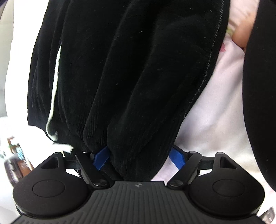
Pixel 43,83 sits 208mm from the camera.
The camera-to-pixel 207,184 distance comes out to 53mm.
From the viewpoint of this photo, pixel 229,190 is 43mm away.
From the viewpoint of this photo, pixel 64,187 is 50mm away.
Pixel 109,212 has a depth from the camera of 40mm.
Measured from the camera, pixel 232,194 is 40mm away.
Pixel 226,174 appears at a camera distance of 56mm.
